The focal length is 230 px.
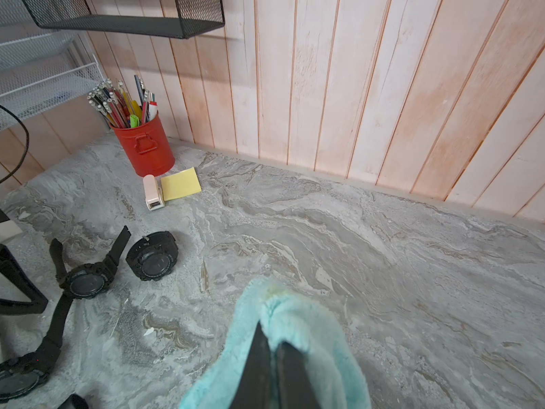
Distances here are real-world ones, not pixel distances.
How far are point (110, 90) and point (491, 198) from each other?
0.739 metres

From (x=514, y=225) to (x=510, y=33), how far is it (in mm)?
294

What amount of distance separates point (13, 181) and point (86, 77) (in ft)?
0.935

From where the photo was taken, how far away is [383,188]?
48.0cm

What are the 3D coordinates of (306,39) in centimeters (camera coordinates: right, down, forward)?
(5.9, -27.4, 40.1)

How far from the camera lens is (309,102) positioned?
46.5cm

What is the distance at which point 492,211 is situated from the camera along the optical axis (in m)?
0.439

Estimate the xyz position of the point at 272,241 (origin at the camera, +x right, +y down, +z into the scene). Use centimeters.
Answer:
(0.0, 6.1, 40.2)

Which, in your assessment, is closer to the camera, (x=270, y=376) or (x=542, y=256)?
(x=270, y=376)

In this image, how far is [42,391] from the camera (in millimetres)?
274

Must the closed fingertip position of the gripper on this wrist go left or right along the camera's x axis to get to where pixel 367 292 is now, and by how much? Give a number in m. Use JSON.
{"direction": "right", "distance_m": 0.134}

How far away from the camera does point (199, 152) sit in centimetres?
59.5

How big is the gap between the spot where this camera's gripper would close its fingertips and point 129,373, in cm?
29.7

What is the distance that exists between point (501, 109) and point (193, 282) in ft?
1.779

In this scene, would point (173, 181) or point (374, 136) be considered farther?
point (173, 181)

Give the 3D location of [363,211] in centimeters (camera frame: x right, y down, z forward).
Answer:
(17.5, 1.3, 43.9)

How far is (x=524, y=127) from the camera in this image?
0.352 meters

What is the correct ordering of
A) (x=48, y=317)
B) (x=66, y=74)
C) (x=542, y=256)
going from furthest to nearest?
(x=66, y=74) > (x=542, y=256) > (x=48, y=317)

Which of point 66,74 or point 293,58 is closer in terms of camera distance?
point 293,58

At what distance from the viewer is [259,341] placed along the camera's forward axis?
73 millimetres

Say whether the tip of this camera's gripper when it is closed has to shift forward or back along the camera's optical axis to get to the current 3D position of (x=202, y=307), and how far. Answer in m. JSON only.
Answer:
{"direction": "forward", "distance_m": 0.237}

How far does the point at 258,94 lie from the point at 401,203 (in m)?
0.366

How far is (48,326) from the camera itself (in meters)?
0.324

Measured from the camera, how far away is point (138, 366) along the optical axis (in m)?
0.287

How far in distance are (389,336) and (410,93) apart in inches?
14.23

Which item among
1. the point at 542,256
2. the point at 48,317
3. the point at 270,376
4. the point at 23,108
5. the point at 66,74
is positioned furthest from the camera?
the point at 66,74

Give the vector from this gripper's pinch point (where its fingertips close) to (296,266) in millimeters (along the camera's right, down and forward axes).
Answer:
(32, 42, 274)
